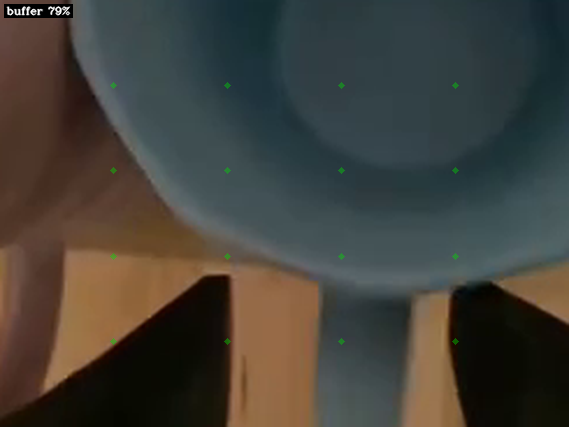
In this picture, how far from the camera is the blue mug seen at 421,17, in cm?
14.1 centimetres
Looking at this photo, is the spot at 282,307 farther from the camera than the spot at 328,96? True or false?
true
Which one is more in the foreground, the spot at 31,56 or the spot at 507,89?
the spot at 31,56
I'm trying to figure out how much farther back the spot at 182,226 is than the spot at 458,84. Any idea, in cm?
6.0 centimetres
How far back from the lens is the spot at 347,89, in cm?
14.3 centimetres
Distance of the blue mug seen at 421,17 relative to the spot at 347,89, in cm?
1.9 centimetres
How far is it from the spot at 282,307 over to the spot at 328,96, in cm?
21.4 centimetres
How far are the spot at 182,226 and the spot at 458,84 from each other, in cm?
8.9 centimetres
